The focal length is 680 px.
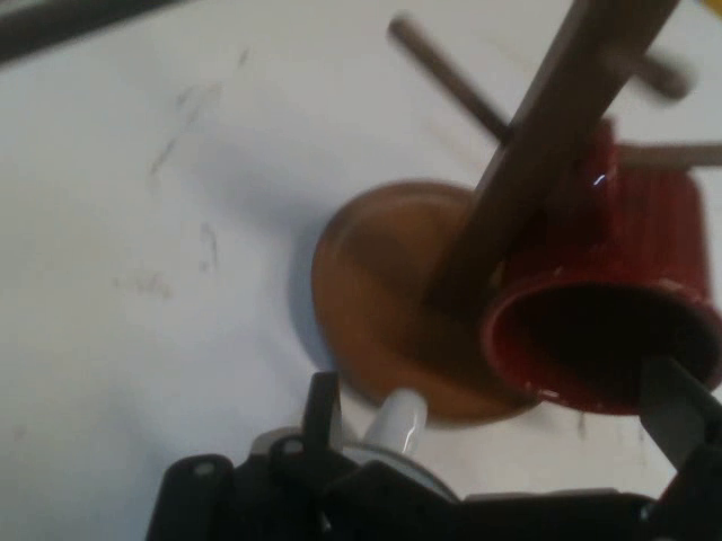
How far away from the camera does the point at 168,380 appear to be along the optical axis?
1.014 ft

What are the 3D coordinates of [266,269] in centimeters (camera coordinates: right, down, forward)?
(-4.9, 0.0, 35.0)

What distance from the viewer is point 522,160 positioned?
25.8 cm

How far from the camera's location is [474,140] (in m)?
0.43

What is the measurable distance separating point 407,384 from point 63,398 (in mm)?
153

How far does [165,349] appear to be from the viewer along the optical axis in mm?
316

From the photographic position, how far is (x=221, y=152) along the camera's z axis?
1.252 ft

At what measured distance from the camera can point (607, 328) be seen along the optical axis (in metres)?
0.32

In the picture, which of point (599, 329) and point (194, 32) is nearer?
point (599, 329)

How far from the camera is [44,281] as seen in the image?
0.32 m

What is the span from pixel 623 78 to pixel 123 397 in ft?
0.77

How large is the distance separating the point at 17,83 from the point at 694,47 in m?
0.48

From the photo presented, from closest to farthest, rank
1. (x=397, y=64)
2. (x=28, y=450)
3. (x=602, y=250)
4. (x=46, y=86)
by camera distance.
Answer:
(x=602, y=250)
(x=28, y=450)
(x=46, y=86)
(x=397, y=64)

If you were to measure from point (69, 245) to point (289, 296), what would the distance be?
4.26 inches

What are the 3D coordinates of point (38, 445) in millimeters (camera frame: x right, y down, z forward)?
(-132, 72, 283)

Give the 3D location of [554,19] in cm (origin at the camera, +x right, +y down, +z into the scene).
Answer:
(14.5, -18.9, 51.8)

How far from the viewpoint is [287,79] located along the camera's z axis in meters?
0.42

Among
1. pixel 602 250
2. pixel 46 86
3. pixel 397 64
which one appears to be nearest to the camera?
pixel 602 250

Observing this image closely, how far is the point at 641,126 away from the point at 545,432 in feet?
0.82

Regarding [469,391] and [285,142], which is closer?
[469,391]

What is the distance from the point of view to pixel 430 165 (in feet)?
1.36

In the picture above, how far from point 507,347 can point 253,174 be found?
0.17 m

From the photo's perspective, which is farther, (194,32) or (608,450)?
(194,32)
